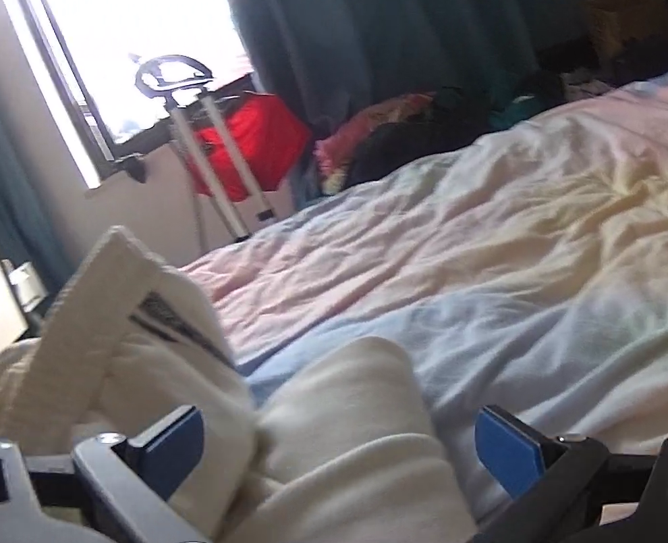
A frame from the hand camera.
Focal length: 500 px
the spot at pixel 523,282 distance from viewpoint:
39 centimetres
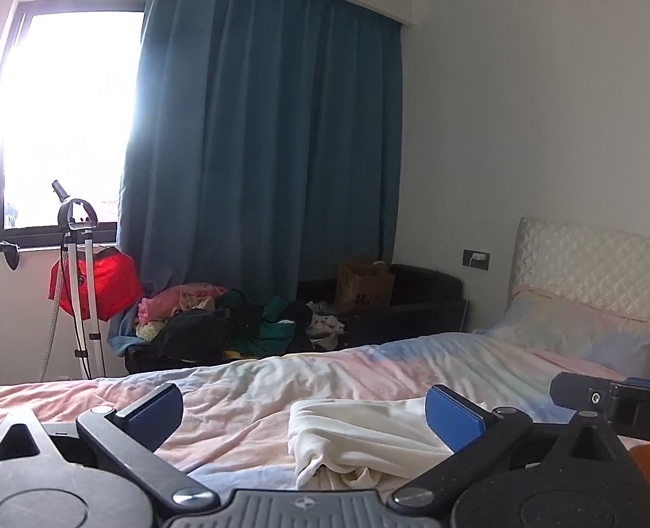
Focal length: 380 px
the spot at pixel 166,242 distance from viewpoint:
171 centimetres
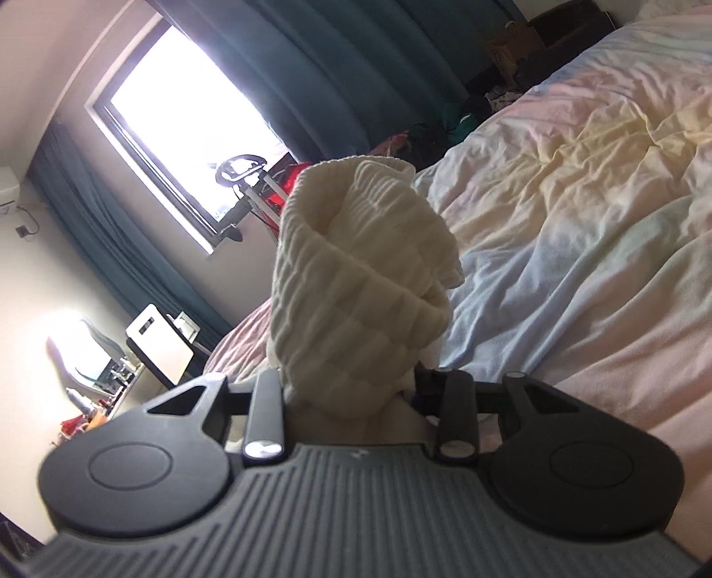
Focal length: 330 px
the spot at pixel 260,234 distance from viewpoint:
188 centimetres
